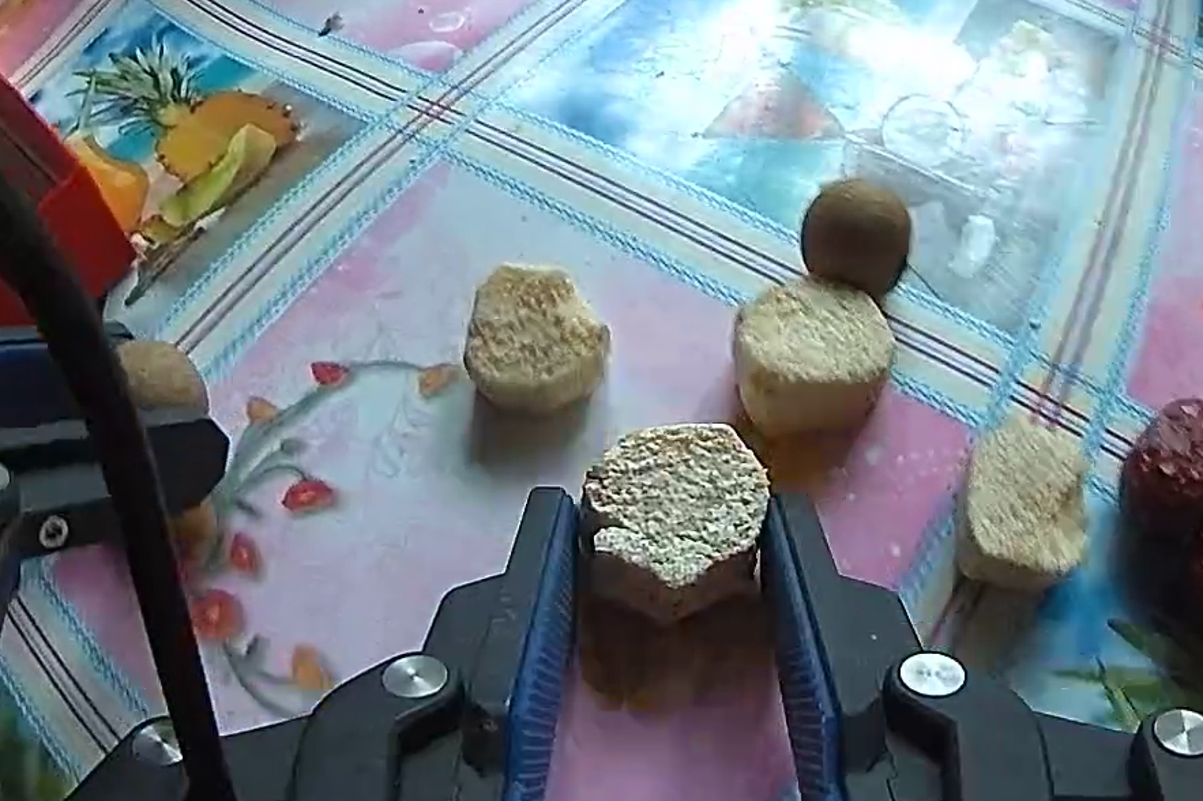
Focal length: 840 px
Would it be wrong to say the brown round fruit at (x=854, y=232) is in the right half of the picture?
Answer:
No.
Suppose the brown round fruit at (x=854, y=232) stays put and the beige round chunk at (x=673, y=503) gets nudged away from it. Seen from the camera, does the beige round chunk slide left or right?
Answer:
Left.
